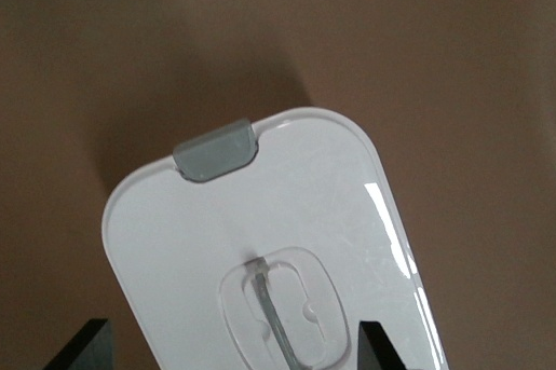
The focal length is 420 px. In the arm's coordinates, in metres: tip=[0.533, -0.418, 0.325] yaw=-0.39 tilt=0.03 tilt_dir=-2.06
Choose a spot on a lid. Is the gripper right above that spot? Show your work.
Lid: pixel (255, 243)
Going straight down, the gripper lands at: (250, 240)
Gap right in the picture ≈ 0.004 m
Gap up in the picture ≈ -0.002 m
Picture right, in the arm's axes = (cos(yaw), sin(yaw)) = (cos(-0.39), sin(-0.39)) = (0.925, -0.380)
Picture up, in the arm's axes = (-sin(yaw), cos(yaw)) = (0.380, 0.925)
Move = gap right × picture right + gap up × picture up = 0.004 × (0.925, -0.380) + (-0.002) × (0.380, 0.925) = (0.003, -0.003) m
Target = tip + move = (0.533, -0.418) + (0.003, -0.003) = (0.536, -0.421) m
Distance to move = √(0.003² + (-0.003)²) = 0.004 m
Lined up (within 0.02 m)? 0.004 < 0.02, so yes
